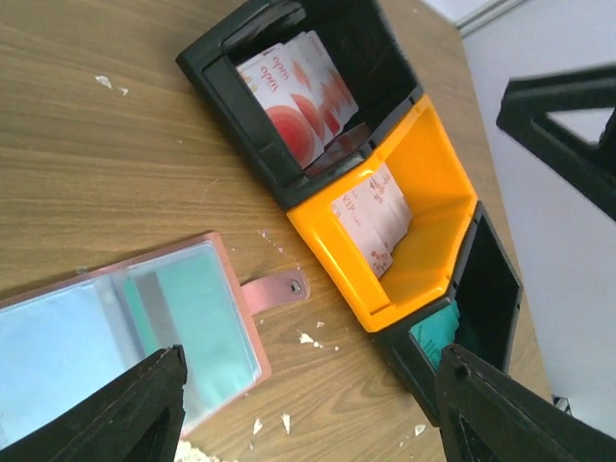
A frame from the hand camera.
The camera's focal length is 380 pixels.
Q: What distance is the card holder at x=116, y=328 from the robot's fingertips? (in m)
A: About 0.14 metres.
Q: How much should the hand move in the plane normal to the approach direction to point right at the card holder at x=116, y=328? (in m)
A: Left: 0.10 metres / down: 0.05 metres.
